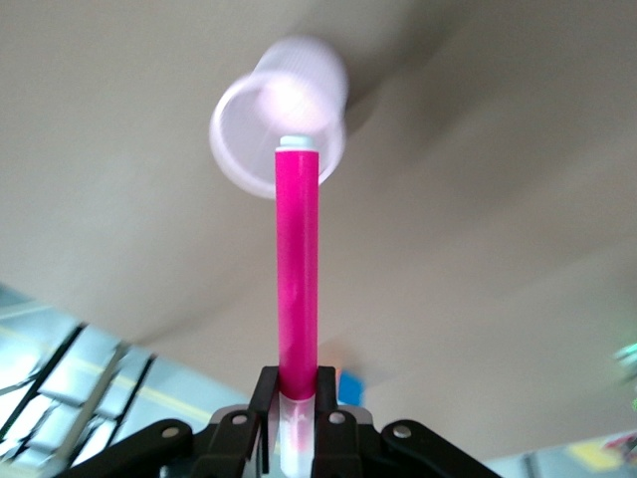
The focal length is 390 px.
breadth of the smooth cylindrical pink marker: 0.5 inches
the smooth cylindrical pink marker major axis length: 3.6 inches
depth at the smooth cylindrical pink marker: 4.5 inches
